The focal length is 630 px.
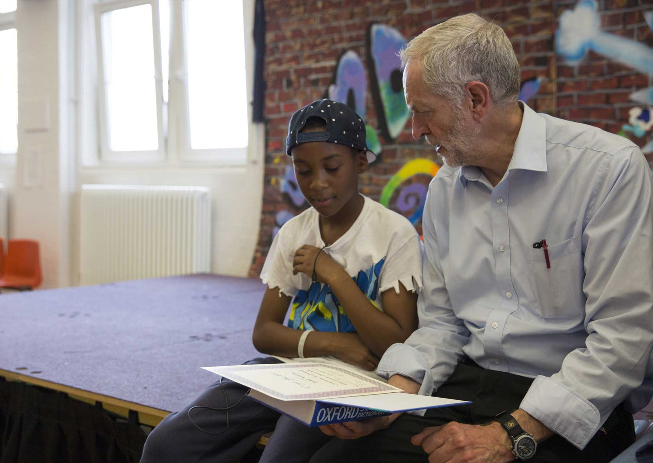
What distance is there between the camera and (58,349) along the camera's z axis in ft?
8.29

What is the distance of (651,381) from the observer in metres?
1.24

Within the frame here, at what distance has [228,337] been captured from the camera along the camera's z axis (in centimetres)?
276

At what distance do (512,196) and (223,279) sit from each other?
339 centimetres

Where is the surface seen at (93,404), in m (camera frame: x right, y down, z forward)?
(-0.74, 0.55, 2.00)

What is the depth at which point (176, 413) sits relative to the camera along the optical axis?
147 centimetres

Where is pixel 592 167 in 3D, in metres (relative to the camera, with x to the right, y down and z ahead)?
(0.53, -0.13, 1.24)

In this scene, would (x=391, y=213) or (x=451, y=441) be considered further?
(x=391, y=213)

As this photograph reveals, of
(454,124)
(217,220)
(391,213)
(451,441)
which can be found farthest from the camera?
(217,220)

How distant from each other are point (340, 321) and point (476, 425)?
1.63ft

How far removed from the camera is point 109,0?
537 cm

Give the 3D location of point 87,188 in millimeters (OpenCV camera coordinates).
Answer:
(-2035, -365, 5344)

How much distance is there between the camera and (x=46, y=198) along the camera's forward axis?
5.60 meters

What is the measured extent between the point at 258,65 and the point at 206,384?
296 cm

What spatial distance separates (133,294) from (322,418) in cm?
311

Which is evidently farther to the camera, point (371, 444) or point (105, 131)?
point (105, 131)

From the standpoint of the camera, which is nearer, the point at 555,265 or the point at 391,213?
the point at 555,265

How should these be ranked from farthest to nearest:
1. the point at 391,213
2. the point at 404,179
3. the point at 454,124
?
the point at 404,179 → the point at 391,213 → the point at 454,124

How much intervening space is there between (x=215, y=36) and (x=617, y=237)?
418cm

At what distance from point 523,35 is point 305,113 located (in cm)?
232

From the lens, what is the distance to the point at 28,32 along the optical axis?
5598 millimetres

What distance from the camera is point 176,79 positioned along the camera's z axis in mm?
5008

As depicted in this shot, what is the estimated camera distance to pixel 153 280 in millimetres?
4434
